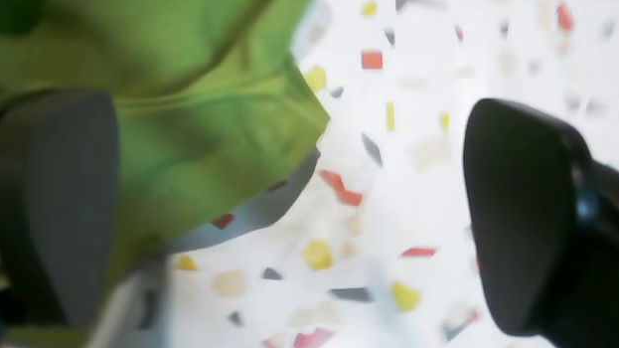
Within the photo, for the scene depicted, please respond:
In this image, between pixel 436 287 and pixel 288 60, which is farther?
pixel 436 287

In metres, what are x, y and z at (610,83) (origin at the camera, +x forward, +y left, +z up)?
(0.241, -0.129, 0.039)

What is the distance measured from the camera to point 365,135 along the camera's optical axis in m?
0.223

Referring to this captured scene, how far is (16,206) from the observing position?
0.228 feet

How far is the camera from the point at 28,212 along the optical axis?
70 mm

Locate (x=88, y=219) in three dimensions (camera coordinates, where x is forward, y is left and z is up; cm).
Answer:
(8.8, 3.7, -0.7)

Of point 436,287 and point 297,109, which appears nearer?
point 297,109

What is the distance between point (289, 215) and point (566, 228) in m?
0.146

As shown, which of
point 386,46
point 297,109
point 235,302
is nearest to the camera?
point 297,109

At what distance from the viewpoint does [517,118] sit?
0.086 m

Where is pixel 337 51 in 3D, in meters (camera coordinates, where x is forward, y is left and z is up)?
(0.228, -0.011, 0.051)

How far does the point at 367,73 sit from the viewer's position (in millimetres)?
228

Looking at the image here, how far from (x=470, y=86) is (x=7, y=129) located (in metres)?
0.196

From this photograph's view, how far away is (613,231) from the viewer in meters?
0.069

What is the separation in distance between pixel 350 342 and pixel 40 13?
0.162 metres

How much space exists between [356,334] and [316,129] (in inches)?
3.20

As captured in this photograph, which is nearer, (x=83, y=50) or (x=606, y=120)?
(x=83, y=50)

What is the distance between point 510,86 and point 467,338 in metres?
0.106

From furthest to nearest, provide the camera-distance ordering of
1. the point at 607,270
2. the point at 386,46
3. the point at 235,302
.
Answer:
the point at 386,46
the point at 235,302
the point at 607,270

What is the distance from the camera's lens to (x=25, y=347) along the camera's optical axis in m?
0.193

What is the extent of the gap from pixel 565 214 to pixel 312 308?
0.477ft

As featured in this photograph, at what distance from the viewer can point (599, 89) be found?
0.786 feet

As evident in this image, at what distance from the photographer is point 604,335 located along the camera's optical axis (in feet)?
0.232
